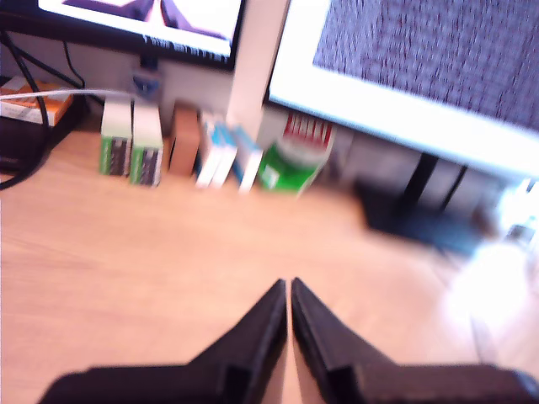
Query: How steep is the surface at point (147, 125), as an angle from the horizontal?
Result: Roughly 1 degree.
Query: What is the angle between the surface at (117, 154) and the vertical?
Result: Roughly 1 degree.
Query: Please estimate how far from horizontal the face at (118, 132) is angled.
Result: Roughly 2 degrees.
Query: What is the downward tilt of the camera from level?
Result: Roughly 27 degrees.
